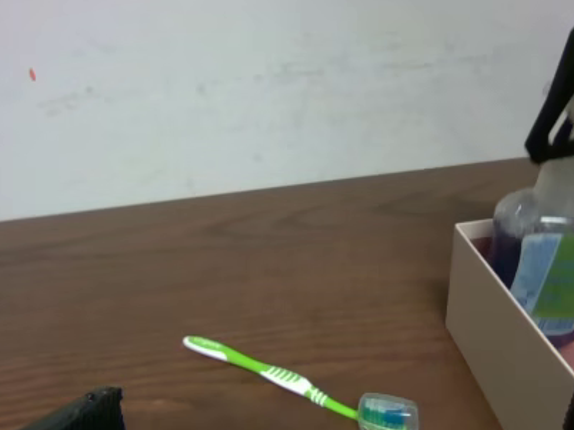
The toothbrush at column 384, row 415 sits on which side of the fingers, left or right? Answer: right
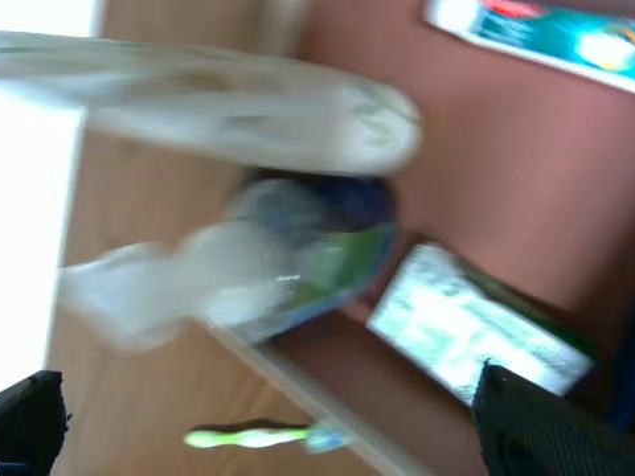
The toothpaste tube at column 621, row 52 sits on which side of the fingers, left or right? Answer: right
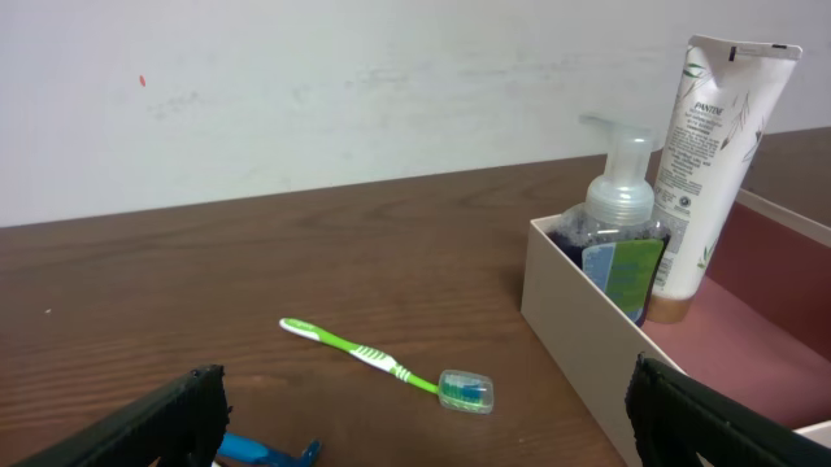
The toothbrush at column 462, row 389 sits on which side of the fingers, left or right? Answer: right
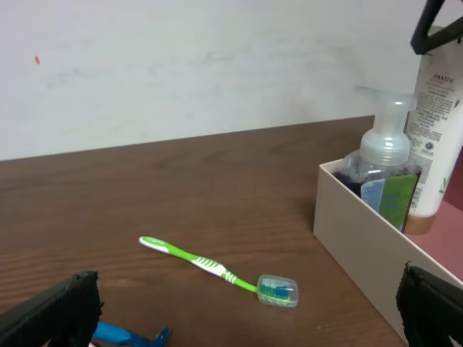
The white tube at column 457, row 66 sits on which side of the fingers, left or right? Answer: right
